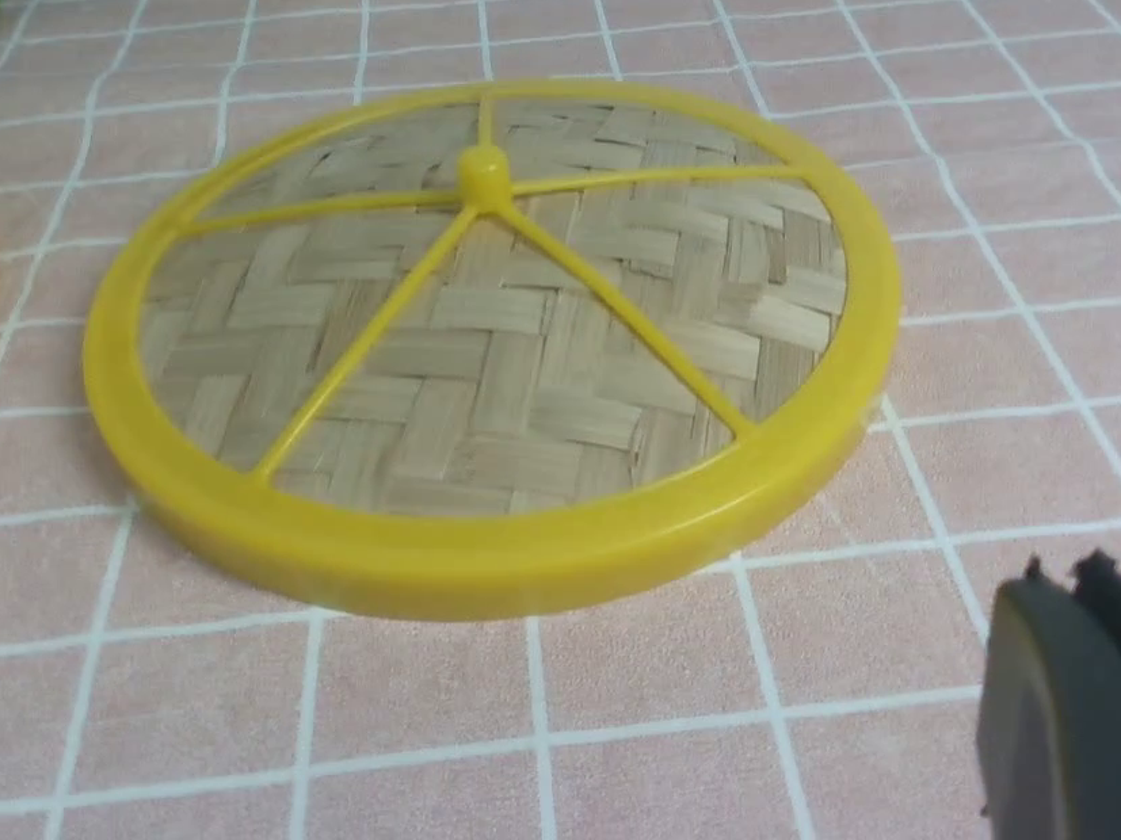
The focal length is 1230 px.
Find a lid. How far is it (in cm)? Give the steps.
Position in the image: (488, 340)
Opposite edges: (91, 406), (900, 296)
Size in the image = sqrt((900 - 91)^2 + (406 - 296)^2) = 816 px
Physical size ≈ 21.4 cm
Distance from the camera = focal length * physical size / size in the image = 1230 * 21.4 / 816 = 32.3 cm
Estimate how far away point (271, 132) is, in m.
0.455
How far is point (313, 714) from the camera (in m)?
0.271
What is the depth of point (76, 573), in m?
0.305
